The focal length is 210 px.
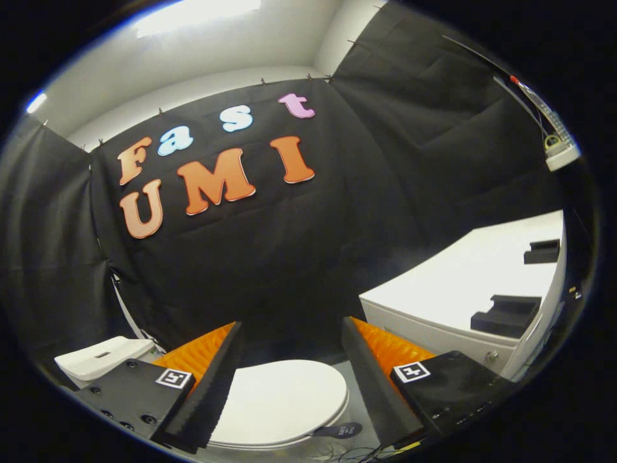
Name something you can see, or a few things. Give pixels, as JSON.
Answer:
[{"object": "white tabletop", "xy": [472, 277]}, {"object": "cistern", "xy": [99, 359]}, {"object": "toilet lid", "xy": [279, 402]}]

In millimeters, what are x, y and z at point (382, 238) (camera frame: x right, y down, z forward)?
(323, 31, 883)

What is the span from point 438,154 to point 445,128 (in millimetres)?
218

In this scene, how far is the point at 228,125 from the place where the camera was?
2.507ft

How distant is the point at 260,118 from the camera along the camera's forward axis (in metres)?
0.79

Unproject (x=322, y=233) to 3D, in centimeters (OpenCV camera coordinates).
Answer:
(5.4, 1.0, 81.6)

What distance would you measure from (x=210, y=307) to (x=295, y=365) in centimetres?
48.2

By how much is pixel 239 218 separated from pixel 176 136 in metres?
0.53

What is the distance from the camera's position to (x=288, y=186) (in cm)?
81.1

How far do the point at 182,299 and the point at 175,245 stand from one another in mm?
252

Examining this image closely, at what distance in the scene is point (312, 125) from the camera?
861mm

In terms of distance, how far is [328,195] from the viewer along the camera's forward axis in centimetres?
83.1

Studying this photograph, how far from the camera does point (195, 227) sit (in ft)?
2.38

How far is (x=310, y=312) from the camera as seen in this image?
0.79 meters

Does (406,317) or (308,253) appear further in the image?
(308,253)

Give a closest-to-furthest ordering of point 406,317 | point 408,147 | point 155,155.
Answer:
point 406,317
point 155,155
point 408,147

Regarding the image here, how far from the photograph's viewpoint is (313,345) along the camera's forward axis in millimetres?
793

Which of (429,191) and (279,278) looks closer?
(279,278)
